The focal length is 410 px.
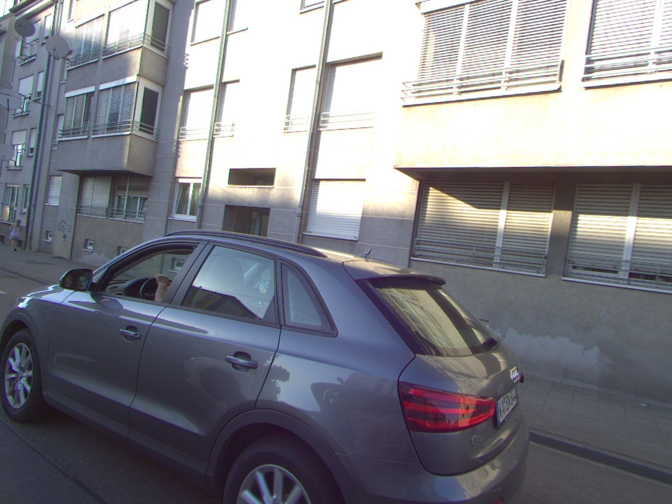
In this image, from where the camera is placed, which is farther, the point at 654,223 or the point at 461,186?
the point at 461,186

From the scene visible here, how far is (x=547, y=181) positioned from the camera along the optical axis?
6.97 metres

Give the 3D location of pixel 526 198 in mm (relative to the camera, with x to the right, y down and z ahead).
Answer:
(3372, -918, 7186)

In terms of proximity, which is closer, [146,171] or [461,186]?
[461,186]

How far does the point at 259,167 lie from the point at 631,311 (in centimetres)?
882

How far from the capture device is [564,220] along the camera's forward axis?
6725mm

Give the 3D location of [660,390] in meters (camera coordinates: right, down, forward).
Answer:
(4.72, 1.94, 5.76)

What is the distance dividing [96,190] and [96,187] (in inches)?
4.9

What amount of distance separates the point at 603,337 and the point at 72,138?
18.4 meters

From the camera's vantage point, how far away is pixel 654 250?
19.8 feet

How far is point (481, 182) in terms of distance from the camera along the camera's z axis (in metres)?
7.67

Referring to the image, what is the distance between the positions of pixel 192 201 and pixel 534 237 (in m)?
10.2

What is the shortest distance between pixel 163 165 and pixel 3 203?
1515 centimetres

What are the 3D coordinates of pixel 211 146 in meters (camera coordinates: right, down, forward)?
(-3.67, -3.00, 12.53)

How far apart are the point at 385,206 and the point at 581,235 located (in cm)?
372

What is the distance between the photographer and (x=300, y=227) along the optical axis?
33.2ft

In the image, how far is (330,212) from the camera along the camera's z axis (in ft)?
32.2

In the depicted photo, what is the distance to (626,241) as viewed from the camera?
6261 millimetres

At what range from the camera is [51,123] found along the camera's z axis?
20.0 meters

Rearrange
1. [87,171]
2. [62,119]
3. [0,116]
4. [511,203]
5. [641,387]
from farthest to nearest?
[0,116]
[62,119]
[87,171]
[511,203]
[641,387]

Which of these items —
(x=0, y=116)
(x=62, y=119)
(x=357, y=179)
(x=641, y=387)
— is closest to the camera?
(x=641, y=387)

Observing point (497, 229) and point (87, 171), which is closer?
point (497, 229)

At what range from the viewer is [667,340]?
5.76 meters
